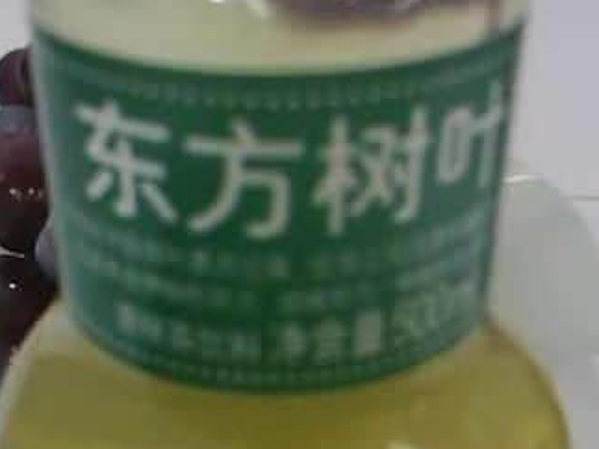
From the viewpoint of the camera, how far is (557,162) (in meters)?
0.44

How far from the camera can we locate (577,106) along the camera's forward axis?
499 millimetres

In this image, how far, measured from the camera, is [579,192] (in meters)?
0.42

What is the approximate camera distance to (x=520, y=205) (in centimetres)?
31.4

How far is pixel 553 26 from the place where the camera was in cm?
59.8
